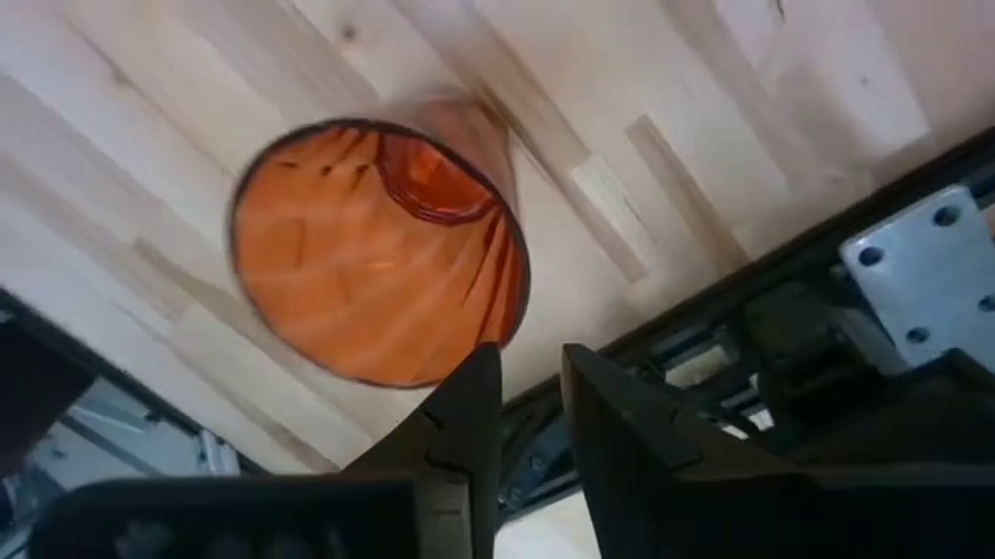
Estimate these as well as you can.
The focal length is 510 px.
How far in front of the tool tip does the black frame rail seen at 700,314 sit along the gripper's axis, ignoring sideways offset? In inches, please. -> 5.0
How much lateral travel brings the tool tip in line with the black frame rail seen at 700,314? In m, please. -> 0.089 right
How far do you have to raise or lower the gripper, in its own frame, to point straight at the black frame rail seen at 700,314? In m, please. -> 0.047 down
